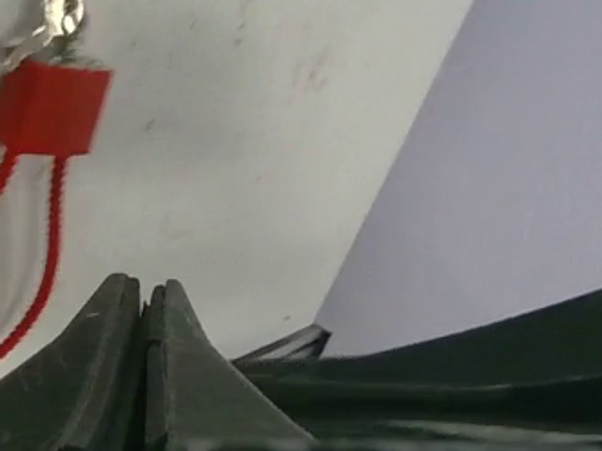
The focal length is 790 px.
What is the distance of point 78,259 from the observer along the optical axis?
1.083ft

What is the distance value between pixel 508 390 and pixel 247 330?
16.14 inches

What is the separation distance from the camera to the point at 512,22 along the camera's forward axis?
2.352ft

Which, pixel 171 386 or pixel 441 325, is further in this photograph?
pixel 441 325

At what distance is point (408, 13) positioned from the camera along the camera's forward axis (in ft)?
1.799

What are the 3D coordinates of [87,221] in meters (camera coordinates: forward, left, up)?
(0.322, 0.090, 0.001)

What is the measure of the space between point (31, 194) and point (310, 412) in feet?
0.507

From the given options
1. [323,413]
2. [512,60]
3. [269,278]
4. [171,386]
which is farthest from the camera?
[512,60]

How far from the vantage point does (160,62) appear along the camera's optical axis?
312 millimetres

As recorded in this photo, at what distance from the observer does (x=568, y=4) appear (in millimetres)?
701

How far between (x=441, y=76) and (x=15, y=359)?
0.521 m

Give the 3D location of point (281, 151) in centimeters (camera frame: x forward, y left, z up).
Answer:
(46.9, 1.3, 4.4)

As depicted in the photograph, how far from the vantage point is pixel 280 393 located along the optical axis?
0.552 feet

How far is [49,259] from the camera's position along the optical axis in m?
0.298

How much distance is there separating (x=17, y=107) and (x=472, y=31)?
1.844 ft

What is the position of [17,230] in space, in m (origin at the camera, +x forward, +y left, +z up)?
(0.282, 0.106, -0.002)

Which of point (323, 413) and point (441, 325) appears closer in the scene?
point (323, 413)

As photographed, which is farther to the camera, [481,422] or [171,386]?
[481,422]

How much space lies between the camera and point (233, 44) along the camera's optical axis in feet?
1.170

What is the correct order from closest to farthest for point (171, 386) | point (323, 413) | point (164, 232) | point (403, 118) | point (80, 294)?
point (171, 386)
point (323, 413)
point (80, 294)
point (164, 232)
point (403, 118)

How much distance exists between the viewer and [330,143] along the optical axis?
542 mm

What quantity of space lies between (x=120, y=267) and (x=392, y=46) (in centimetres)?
27.7

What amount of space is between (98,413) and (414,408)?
0.364 ft
